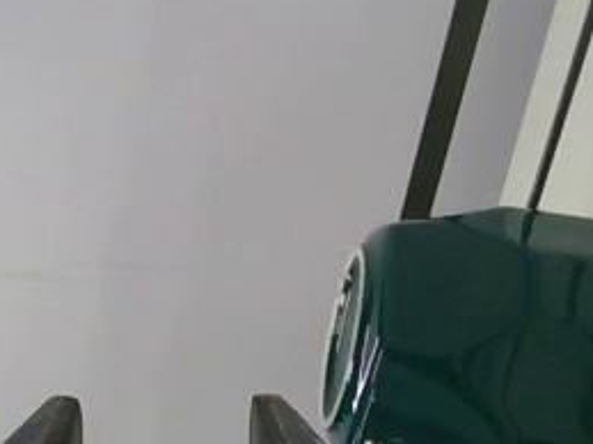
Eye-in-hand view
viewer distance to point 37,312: 73 centimeters
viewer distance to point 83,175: 69 centimeters
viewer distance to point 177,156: 69 centimeters
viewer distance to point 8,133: 68 centimeters
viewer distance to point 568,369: 20 centimeters
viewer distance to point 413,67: 66 centimeters
